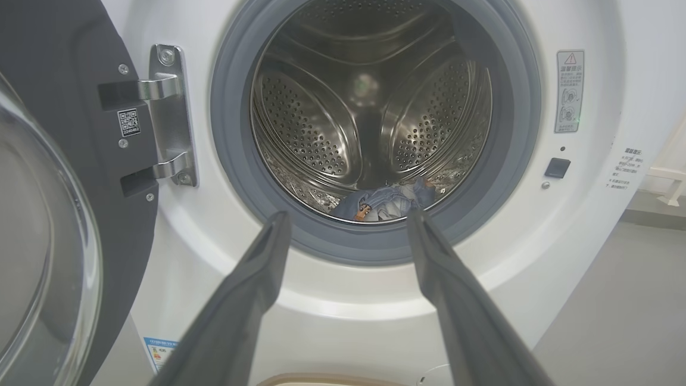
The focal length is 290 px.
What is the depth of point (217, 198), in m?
0.31
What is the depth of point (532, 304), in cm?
37.7
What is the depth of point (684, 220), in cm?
107.9
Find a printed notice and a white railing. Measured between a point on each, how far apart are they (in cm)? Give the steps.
Printed notice: at (570, 59), depth ≈ 25.4 cm
White railing: at (683, 176), depth ≈ 111.4 cm
Offset in the image plane ≈ 113.7 cm
Depth offset = 111.4 − 25.4 = 86.0 cm
Distance = √(offset in the image plane² + depth offset²) = √(113.7² + 86.0²) = 142.6 cm
